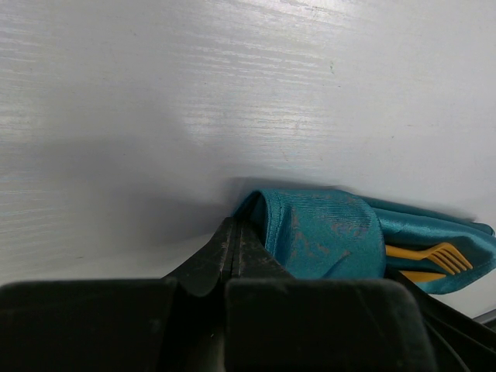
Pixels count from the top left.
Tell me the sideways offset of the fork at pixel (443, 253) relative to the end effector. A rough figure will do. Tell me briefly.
Something like 146 mm to the right.

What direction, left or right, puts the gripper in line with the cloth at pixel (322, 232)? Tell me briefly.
The cloth? right.

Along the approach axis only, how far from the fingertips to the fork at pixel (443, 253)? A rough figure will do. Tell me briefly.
19 mm or so.

